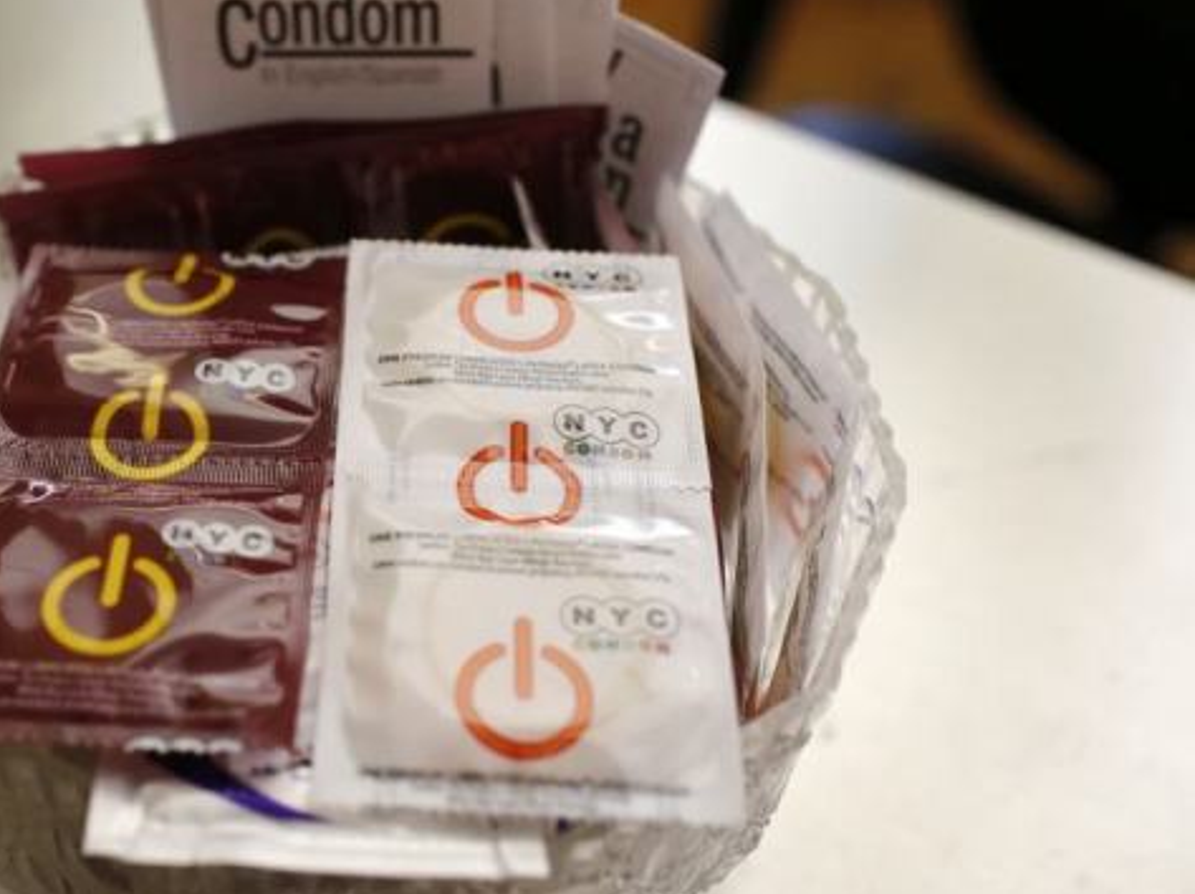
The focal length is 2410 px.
open gripper how much for the white condom wrapper? Give it in centimeters. Around 6.3 cm
Which sits closer to the camera, the foil condom packaging at (327, 185) or the white condom wrapper, in this frame? The white condom wrapper
